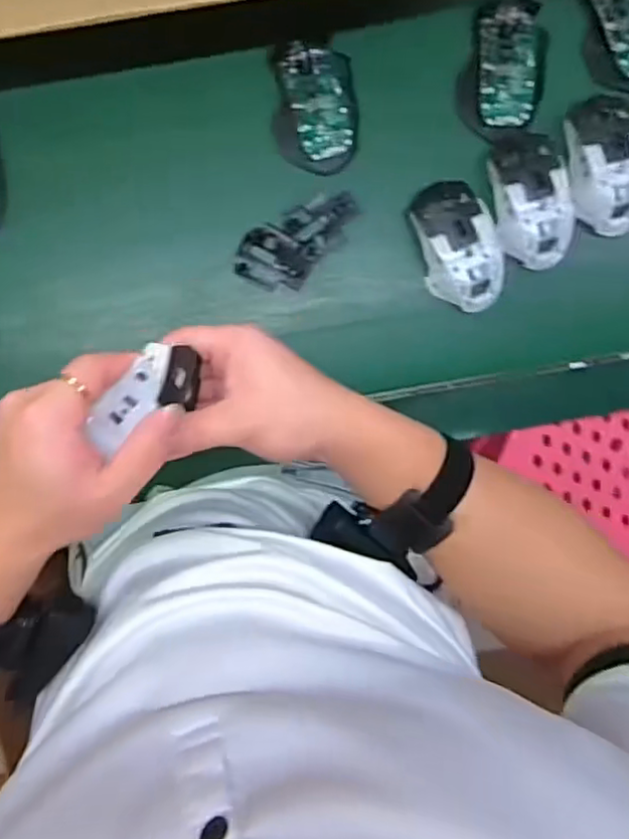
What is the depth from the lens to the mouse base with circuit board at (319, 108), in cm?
57.5
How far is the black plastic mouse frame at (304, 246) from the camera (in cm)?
58.8
